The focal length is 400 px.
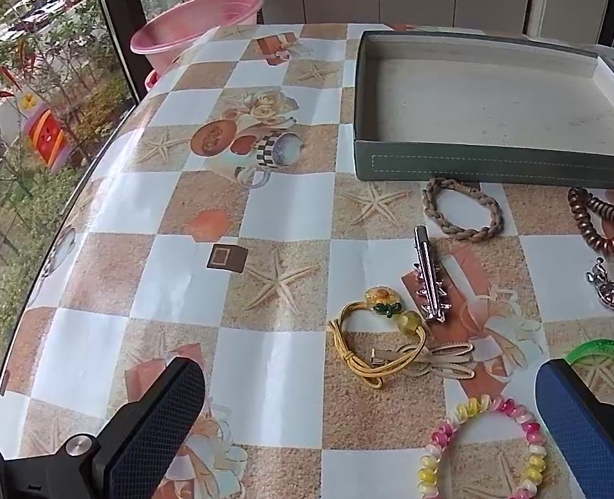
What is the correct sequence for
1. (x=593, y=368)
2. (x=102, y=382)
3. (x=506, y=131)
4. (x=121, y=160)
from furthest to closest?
(x=121, y=160) → (x=506, y=131) → (x=102, y=382) → (x=593, y=368)

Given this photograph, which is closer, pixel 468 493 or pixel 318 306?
pixel 468 493

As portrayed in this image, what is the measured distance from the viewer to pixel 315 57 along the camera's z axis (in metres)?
0.428

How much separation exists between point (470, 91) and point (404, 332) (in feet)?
0.880

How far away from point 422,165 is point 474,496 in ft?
0.707

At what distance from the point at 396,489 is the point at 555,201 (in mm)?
230

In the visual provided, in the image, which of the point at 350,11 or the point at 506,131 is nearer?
the point at 506,131

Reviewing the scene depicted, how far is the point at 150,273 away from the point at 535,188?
11.23 inches

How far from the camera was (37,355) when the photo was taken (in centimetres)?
22.1

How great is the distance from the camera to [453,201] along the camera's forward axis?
26.7cm

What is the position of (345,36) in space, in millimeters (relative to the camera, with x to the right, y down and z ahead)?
(43, -280, 468)

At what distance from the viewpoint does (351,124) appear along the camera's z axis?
338 mm

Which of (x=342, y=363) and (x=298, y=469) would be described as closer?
(x=298, y=469)

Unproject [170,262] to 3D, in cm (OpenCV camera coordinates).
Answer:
(-9.2, 0.9, 25.8)

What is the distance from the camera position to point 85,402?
0.200 m

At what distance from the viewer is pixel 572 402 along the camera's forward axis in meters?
0.075

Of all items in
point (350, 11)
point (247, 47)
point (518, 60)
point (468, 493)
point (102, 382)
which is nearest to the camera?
point (468, 493)

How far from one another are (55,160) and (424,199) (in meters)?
0.926

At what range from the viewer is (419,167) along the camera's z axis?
271 mm

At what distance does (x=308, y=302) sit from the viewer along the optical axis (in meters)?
0.234

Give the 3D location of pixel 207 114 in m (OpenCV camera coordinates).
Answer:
(-0.100, -0.129, 0.363)

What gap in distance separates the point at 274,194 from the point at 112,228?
0.426 ft

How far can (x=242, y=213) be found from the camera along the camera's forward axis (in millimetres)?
281
